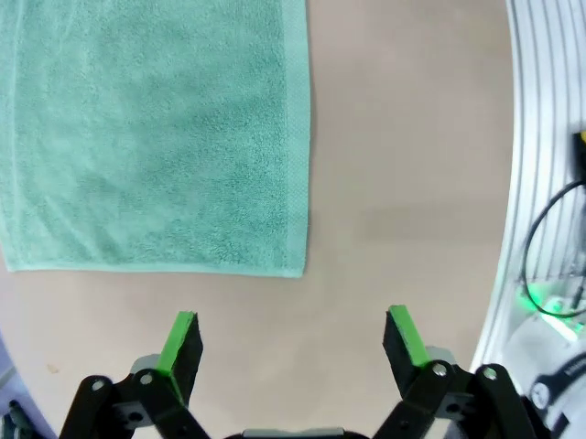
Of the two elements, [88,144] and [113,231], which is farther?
[113,231]

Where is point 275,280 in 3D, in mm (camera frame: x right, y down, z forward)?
(-13, 44, 263)

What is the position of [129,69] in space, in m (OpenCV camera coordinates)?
(-0.126, -0.122, 0.217)

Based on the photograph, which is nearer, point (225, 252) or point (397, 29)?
point (397, 29)

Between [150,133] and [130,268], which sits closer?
[150,133]

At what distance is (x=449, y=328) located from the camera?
0.27 m

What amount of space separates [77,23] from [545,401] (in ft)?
2.19

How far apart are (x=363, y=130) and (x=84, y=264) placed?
0.890 ft

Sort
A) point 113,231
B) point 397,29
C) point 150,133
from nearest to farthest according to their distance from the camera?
point 397,29 → point 150,133 → point 113,231

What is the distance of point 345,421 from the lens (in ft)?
1.02

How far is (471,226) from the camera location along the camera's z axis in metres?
0.24

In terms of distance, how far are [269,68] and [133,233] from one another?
0.17 meters

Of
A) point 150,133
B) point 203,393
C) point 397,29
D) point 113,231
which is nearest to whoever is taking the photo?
point 397,29

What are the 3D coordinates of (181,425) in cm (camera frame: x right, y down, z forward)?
(-2.9, 5.3, 7.3)

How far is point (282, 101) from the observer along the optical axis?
22.1 centimetres

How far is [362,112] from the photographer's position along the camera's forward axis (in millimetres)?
221

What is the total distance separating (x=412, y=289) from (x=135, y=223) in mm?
236

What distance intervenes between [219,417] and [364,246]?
24.9 cm

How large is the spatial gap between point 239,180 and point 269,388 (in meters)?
0.20

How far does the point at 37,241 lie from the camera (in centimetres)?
26.7

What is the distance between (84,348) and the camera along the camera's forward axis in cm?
30.5

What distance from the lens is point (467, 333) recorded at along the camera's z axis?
271 mm

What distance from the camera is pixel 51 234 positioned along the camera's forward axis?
26.3 cm
